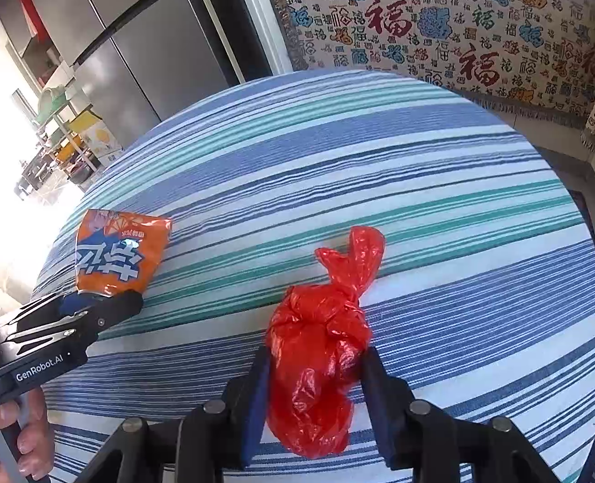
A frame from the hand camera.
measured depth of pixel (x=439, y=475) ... 1.6 in
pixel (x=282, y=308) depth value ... 4.9 in
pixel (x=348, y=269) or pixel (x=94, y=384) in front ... Pixel (x=348, y=269)
